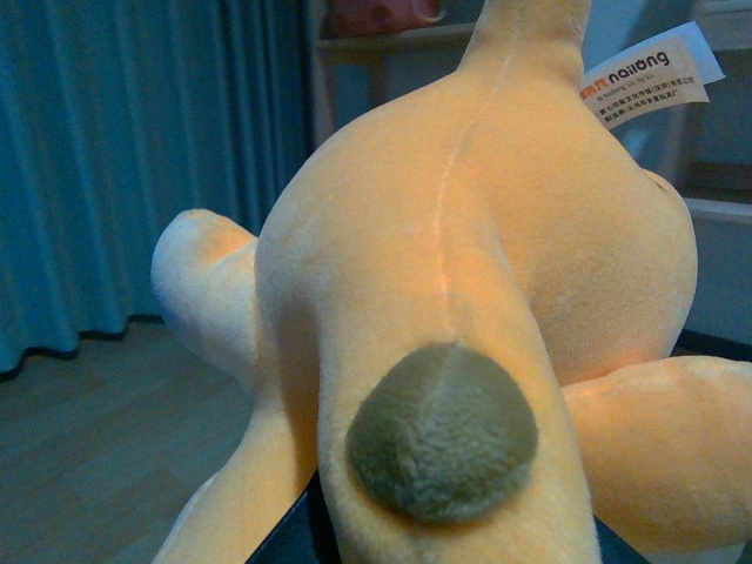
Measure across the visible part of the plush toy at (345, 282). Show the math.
Real span ≈ 15.6 cm
Edge pixels: (154, 282), (695, 282)
Span in the image = 695 - 154 = 541 px
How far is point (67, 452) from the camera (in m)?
0.95
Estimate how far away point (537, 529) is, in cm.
6.0
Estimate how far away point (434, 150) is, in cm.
10.1
